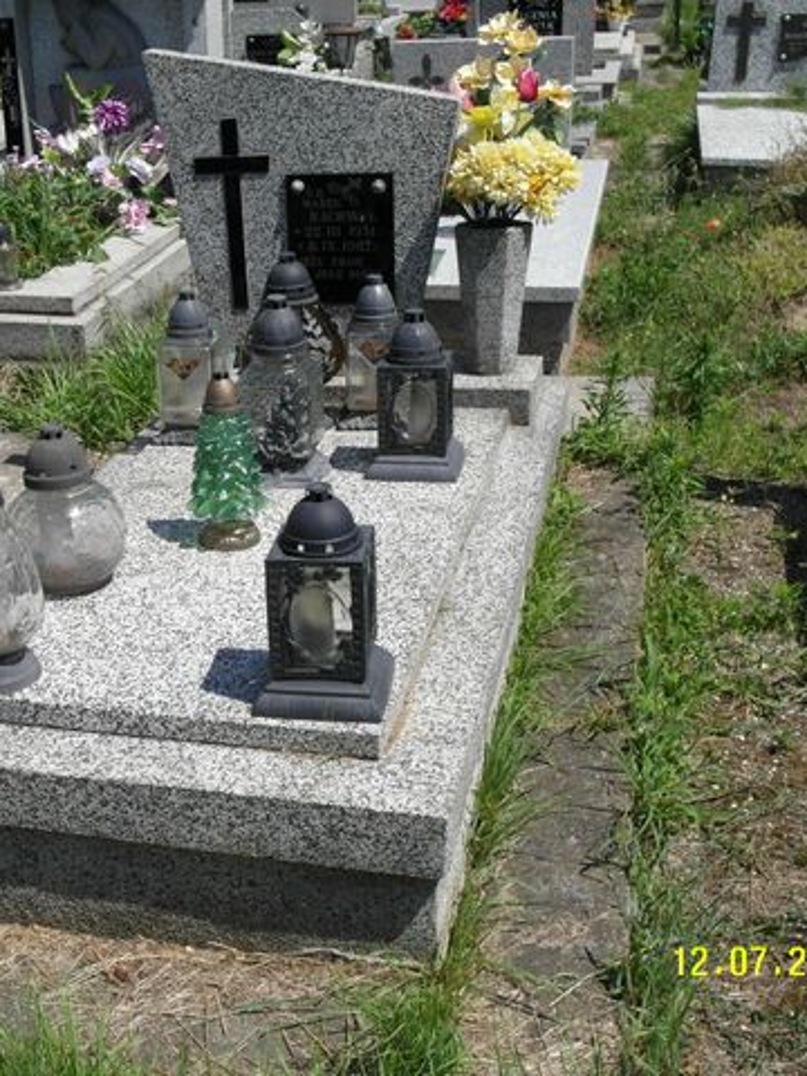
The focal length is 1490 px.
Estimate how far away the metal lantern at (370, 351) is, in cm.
322.6
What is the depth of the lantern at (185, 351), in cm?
320.8
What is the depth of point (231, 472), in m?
2.643
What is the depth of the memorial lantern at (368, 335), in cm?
322.6
